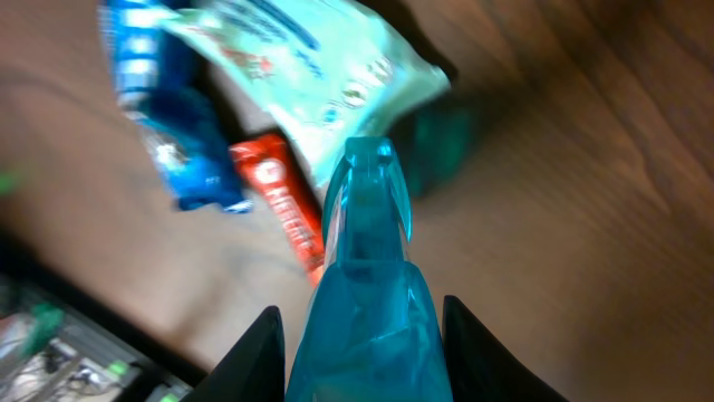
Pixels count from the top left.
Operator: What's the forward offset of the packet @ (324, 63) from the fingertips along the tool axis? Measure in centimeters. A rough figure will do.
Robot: Estimated 11 centimeters.
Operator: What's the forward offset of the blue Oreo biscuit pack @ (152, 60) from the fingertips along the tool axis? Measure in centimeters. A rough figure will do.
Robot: Estimated 12 centimeters.
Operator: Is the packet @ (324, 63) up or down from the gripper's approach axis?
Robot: It's up in the gripper's frame.
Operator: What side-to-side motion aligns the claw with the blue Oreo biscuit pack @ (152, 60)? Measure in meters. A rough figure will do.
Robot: That's 0.10 meters left.
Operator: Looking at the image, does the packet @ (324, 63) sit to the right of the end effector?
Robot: No
